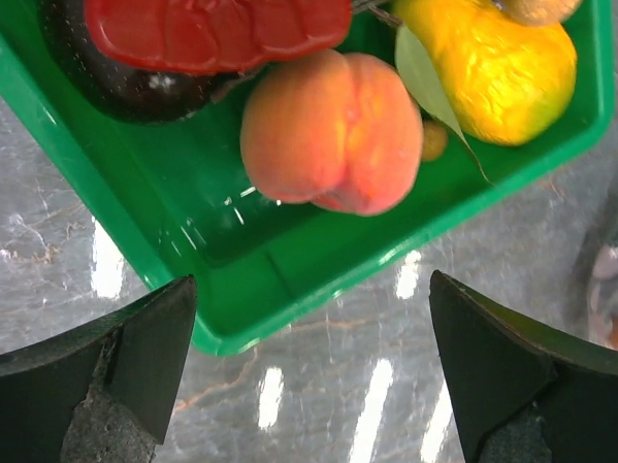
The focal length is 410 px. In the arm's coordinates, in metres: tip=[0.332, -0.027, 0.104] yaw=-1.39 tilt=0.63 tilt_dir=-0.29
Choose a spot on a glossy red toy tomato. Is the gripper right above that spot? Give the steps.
Glossy red toy tomato: at (190, 29)
Where the gripper would land: (262, 217)
Error right in the image ≈ -0.034 m
Error up in the image ≈ 0.086 m
Image right, in the arm's axes = (cos(yaw), sin(yaw)) = (cos(-1.39), sin(-1.39)) = (0.180, -0.984)
Image up, in the arm's axes = (-sin(yaw), cos(yaw)) = (0.984, 0.180)
Move = error right × image right + error up × image up = -0.034 × (0.180, -0.984) + 0.086 × (0.984, 0.180) = (0.079, 0.049) m
Target = tip + move = (0.332, -0.027) + (0.079, 0.049) = (0.411, 0.022) m
Length of the move = √(0.079² + 0.049²) = 0.093 m
Lined up (within 0.02 m)? 0.093 ≥ 0.02, so no
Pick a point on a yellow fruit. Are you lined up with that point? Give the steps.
Yellow fruit: at (507, 72)
Where the gripper would land: (262, 217)
Error right in the image ≈ 0.102 m
Error up in the image ≈ 0.077 m
Image right, in the arm's axes = (cos(yaw), sin(yaw)) = (cos(-1.39), sin(-1.39)) = (0.180, -0.984)
Image up, in the arm's axes = (-sin(yaw), cos(yaw)) = (0.984, 0.180)
Move = error right × image right + error up × image up = 0.102 × (0.180, -0.984) + 0.077 × (0.984, 0.180) = (0.094, -0.087) m
Target = tip + move = (0.332, -0.027) + (0.094, -0.087) = (0.426, -0.114) m
Length of the move = √(0.094² + (-0.087)²) = 0.128 m
Lined up (within 0.02 m)? 0.128 ≥ 0.02, so no
